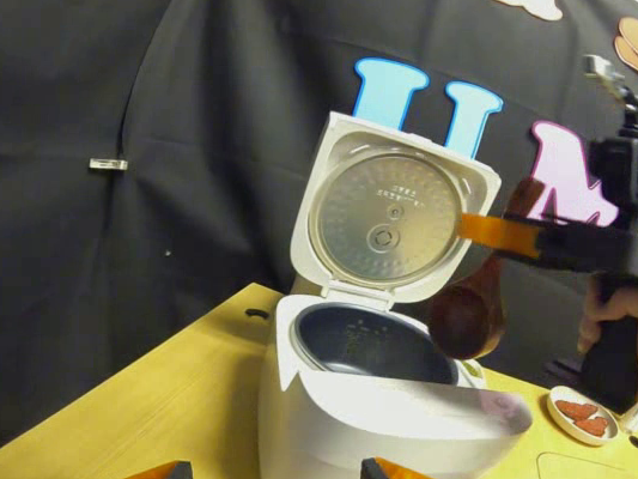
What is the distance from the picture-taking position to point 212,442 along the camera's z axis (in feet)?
1.175

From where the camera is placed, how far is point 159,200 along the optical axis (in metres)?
0.882

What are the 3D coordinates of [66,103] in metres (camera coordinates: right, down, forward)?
(-0.490, -0.339, 0.609)

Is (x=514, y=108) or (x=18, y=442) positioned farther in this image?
(x=514, y=108)

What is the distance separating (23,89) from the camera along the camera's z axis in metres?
0.494

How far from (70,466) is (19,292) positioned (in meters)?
0.563

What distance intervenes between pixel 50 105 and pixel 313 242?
1.971 ft

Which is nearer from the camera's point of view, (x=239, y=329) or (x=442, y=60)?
(x=239, y=329)

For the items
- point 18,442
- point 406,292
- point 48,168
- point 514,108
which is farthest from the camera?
point 514,108

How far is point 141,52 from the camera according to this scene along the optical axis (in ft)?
2.443

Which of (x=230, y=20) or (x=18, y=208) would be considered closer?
(x=18, y=208)

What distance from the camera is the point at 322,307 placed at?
48.0 centimetres

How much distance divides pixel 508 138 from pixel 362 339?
0.627 m

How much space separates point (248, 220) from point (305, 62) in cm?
46.5

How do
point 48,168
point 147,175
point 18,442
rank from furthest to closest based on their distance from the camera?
point 147,175, point 48,168, point 18,442

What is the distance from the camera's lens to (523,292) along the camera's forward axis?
0.824 meters

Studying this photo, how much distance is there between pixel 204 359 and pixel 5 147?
0.571 metres

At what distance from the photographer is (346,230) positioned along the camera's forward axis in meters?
0.490

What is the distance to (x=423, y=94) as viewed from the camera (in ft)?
2.619

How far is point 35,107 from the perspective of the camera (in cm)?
53.9

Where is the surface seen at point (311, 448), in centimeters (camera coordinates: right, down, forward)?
(-0.1, 16.7, 23.4)

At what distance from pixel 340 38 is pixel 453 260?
2.158 feet

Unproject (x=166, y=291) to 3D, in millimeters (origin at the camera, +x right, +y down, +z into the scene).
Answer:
(-402, 150, 948)
